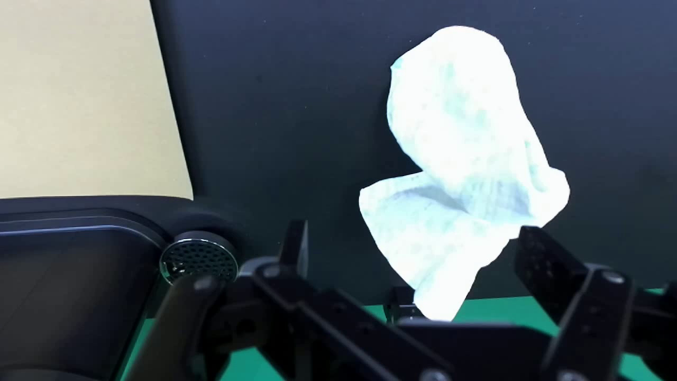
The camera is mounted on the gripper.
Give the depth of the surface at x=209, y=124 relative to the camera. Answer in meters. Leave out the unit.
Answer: 0.402
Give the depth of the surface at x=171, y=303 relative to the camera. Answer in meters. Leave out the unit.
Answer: 0.100
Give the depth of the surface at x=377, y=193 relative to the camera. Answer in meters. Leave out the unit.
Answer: 0.414
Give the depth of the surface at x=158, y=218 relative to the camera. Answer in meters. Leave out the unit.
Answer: 0.460
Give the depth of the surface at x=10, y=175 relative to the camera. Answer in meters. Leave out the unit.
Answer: 0.410
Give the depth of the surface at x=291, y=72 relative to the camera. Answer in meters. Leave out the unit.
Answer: 0.380
